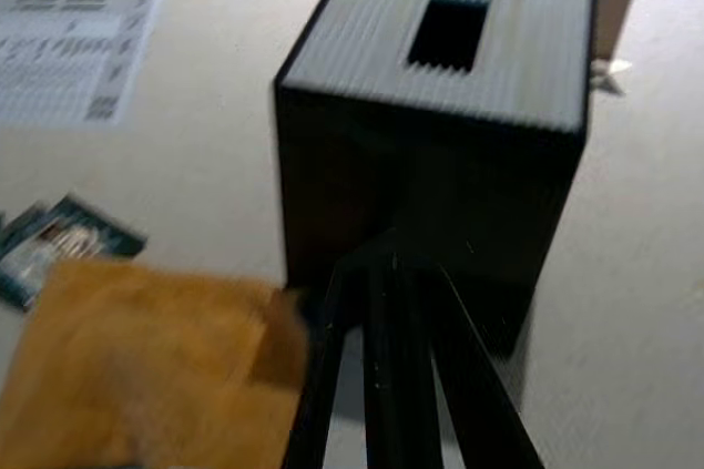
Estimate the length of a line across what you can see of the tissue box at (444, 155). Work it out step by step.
Physical size: about 12.6 cm
Edges: (277, 137), (574, 169)
Size in the image = sqrt((574 - 277)^2 + (169 - 137)^2) = 299 px
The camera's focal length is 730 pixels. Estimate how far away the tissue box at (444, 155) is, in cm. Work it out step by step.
Depth = focal length * physical size / size in the image = 730 * 12.6 / 299 = 30.8 cm
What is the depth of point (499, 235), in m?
0.329
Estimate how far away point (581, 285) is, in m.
0.438
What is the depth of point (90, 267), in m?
0.400
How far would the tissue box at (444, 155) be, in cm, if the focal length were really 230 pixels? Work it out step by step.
Depth = focal length * physical size / size in the image = 230 * 12.6 / 299 = 9.7 cm
